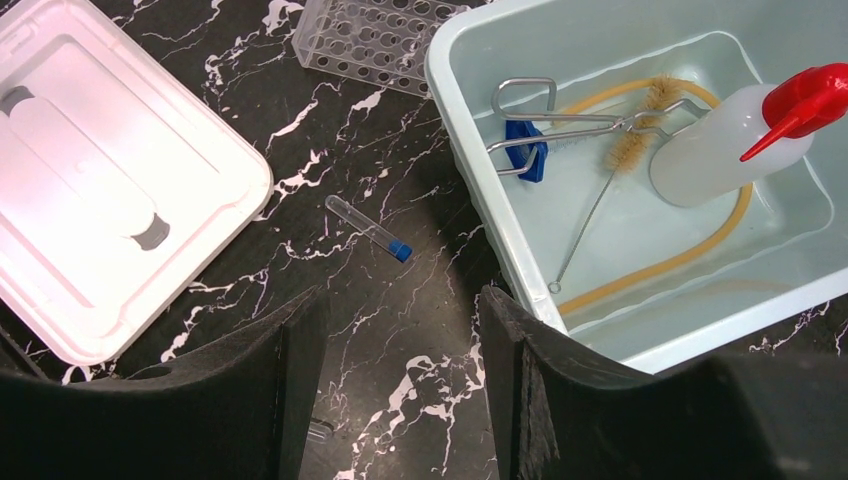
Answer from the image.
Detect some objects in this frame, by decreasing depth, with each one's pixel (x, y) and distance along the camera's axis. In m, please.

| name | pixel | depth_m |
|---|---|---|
| white plastic lid | [119, 186] | 0.366 |
| blue plastic part | [518, 156] | 0.354 |
| test tube | [401, 251] | 0.353 |
| blue plastic part | [401, 251] | 0.353 |
| light blue plastic bin | [788, 255] | 0.291 |

